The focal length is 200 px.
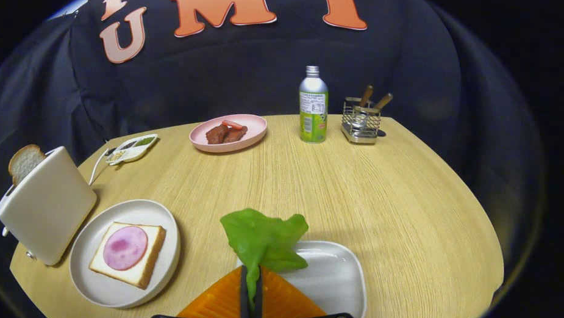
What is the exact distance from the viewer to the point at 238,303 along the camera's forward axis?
76mm

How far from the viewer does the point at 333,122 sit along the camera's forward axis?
57.3 cm

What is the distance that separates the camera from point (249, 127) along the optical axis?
0.540m

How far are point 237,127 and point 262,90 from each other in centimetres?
26.3

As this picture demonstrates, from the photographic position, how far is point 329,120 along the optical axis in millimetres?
590

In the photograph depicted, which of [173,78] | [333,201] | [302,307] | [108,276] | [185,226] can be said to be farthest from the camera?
[173,78]

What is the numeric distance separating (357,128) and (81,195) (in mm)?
597

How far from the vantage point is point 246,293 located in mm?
87

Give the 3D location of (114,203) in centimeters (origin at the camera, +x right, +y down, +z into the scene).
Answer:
(-32.6, 8.8, 28.2)

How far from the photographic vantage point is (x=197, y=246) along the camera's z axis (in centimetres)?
20.9

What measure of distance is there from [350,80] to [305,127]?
14.08 inches

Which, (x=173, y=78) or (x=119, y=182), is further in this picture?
(x=173, y=78)

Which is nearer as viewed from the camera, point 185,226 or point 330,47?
point 185,226

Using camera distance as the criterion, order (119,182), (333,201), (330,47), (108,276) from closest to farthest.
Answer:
(108,276), (333,201), (119,182), (330,47)

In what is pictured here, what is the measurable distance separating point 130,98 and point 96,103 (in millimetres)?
262

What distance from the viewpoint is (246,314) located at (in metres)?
0.066

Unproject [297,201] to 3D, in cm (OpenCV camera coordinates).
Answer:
(2.4, 7.1, 28.7)

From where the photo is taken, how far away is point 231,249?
21.0 cm

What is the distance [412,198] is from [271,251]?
0.871 ft

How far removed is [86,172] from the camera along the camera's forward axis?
0.404 metres

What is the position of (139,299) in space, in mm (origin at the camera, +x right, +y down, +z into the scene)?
(-135, 153, 107)

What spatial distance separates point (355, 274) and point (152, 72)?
3.047 ft

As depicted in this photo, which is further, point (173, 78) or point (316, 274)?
point (173, 78)
